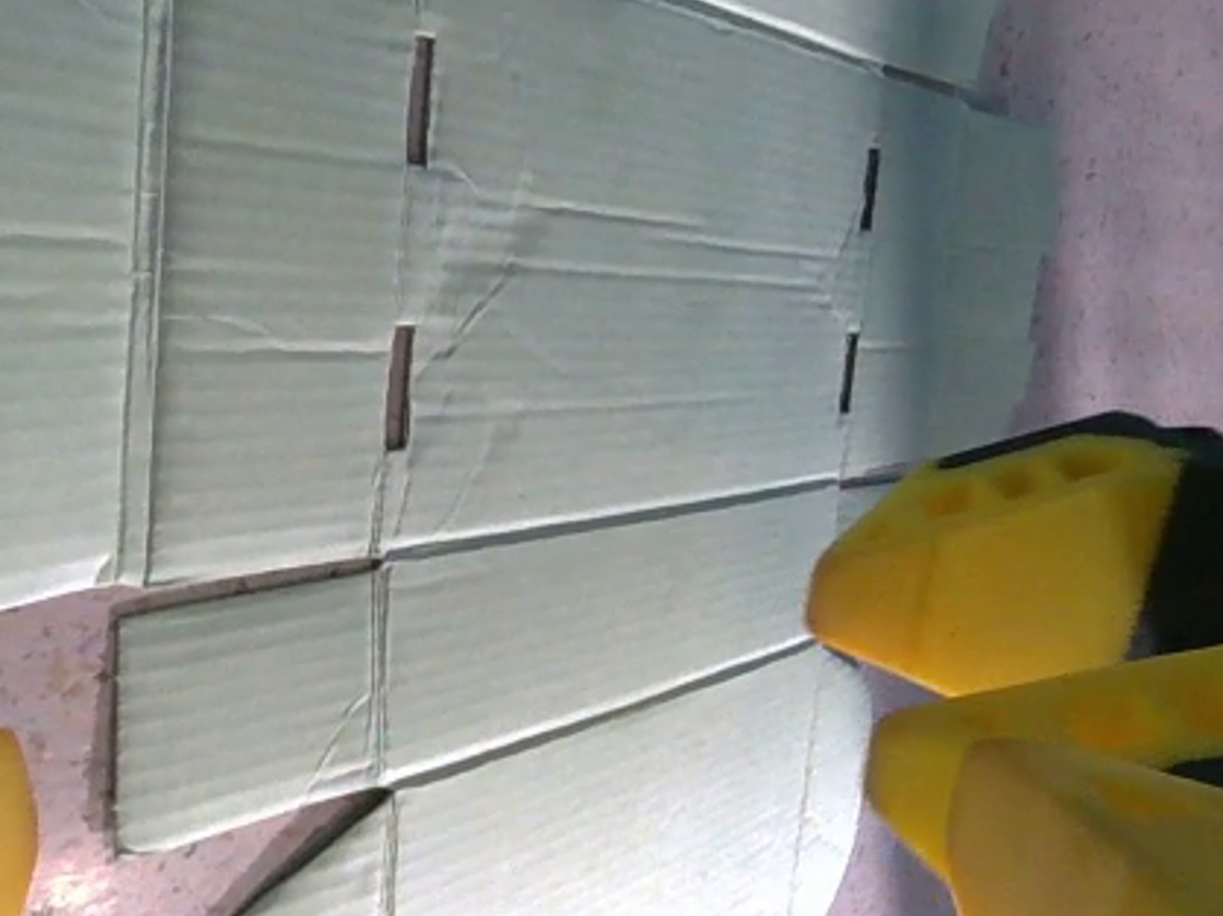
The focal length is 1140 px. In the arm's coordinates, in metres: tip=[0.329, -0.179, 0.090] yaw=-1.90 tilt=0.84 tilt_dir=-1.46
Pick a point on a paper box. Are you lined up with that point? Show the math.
Paper box: at (501, 264)
Where the gripper would land, going straight down: (60, 576)
Offset right in the picture ≈ 0.080 m
Offset up in the picture ≈ 0.038 m
Picture right, in the arm's axes = (cos(yaw), sin(yaw)) = (cos(-1.90), sin(-1.90)) = (-0.323, -0.946)
Picture up, in the arm's axes = (-sin(yaw), cos(yaw)) = (0.946, -0.323)
Move = offset right × picture right + offset up × picture up = 0.080 × (-0.323, -0.946) + 0.038 × (0.946, -0.323) = (0.010, -0.088) m
New position = tip + move = (0.329, -0.179) + (0.010, -0.088) = (0.339, -0.267) m
Distance to move = √(0.010² + (-0.088)²) = 0.089 m
Lined up (within 0.02 m)? 0.089 ≥ 0.02, so no
